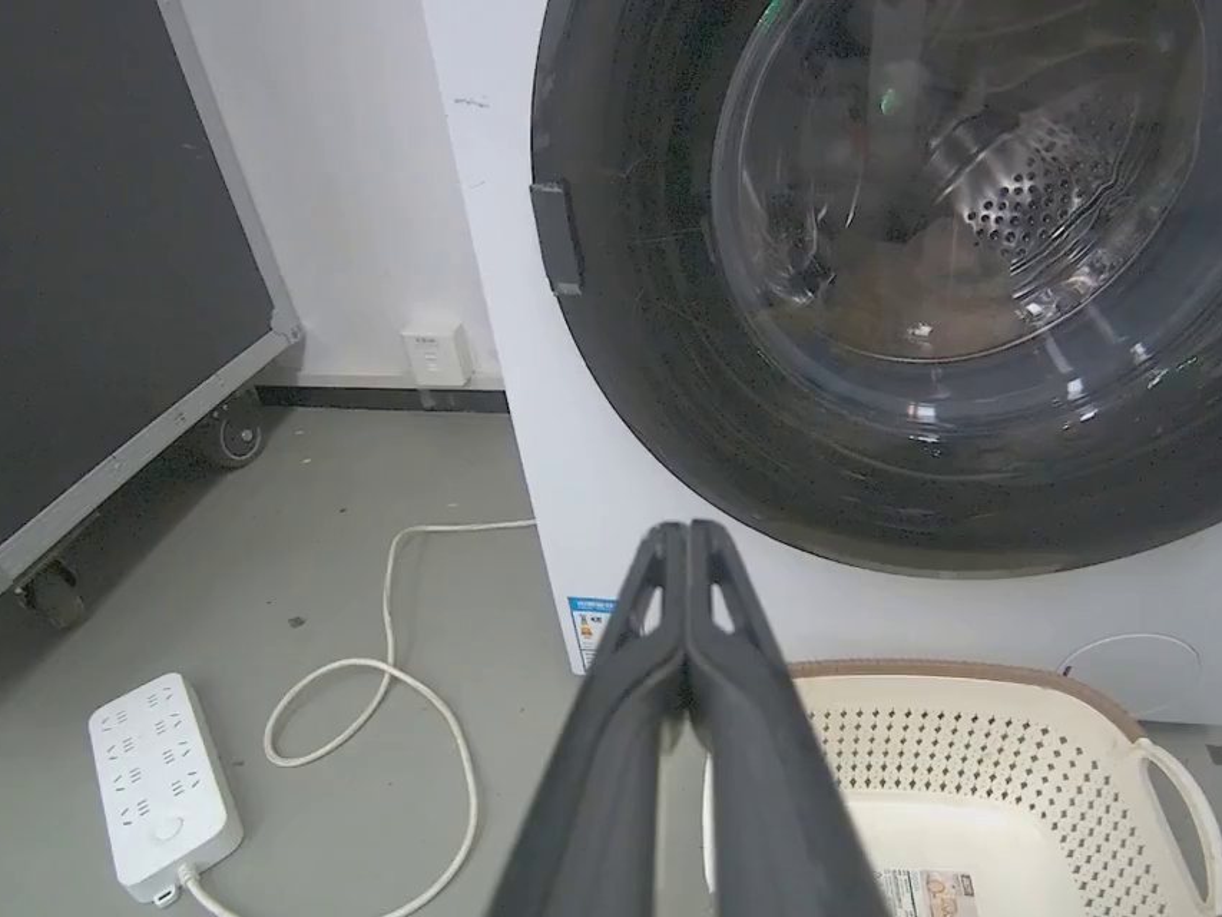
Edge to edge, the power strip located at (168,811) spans 10.9 centimeters.
